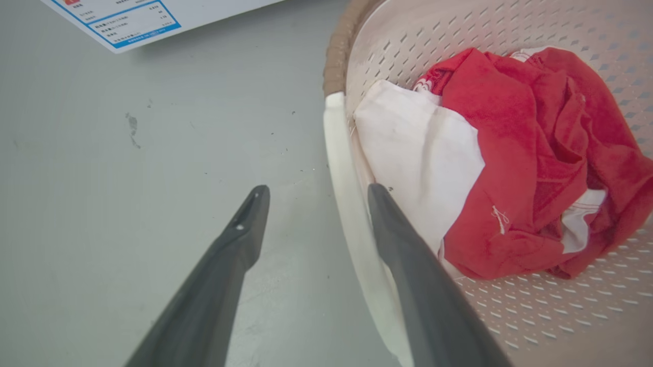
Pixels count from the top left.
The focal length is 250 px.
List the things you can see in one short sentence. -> There is a basket, some red and white fabric, two dark gripper fingers, a grey surface and part of a white object with a printed label.
How far apart are the blue-bordered sticker at (x=117, y=20) and the surface at (x=231, y=108) in real space, point to point? (in metres) Roughly is fine. Just the number. -> 0.13
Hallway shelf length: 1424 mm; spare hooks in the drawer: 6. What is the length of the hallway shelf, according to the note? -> 1424 mm
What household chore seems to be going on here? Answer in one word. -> Laundry
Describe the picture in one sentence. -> A gripper's two dark fingers are at the rim of a light-coloured perforated basket holding crumpled red and white cloth, with a grey surface beside it.
